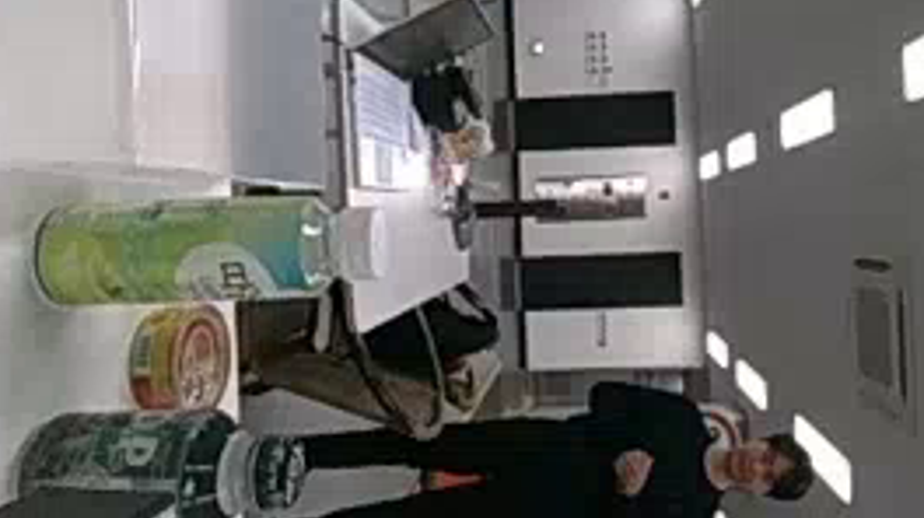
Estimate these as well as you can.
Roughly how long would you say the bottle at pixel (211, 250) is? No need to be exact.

18 cm.

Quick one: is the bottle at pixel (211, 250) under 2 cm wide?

No.

